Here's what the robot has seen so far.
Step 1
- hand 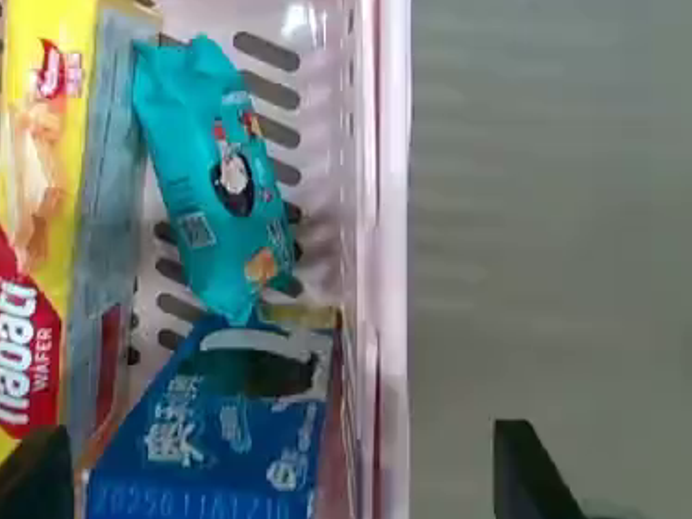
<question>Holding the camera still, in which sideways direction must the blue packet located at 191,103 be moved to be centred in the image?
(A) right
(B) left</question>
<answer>(A) right</answer>
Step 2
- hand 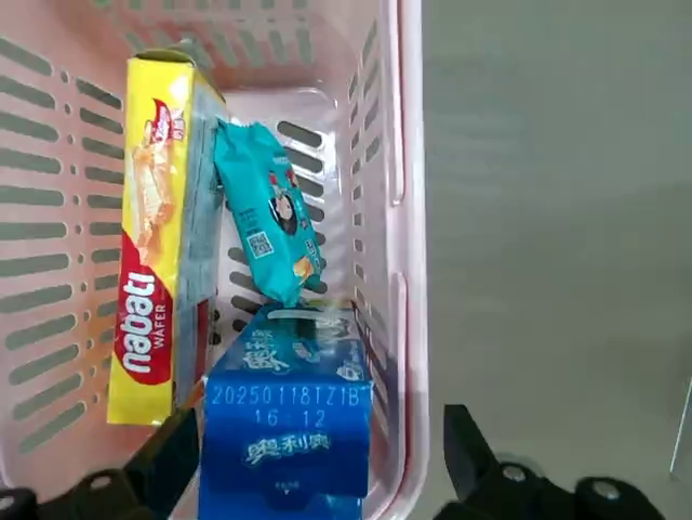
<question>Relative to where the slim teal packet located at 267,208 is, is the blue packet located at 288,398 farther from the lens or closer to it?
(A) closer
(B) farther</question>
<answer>(A) closer</answer>
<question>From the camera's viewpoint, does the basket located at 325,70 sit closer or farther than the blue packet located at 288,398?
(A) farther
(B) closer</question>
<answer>(A) farther</answer>
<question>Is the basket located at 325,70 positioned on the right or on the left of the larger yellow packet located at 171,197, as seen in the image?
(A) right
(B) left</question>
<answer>(A) right</answer>
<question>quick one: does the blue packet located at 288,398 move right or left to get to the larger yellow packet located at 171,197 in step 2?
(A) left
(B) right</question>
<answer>(A) left</answer>
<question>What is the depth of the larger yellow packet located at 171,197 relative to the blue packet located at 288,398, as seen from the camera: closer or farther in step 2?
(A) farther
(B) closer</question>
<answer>(A) farther</answer>
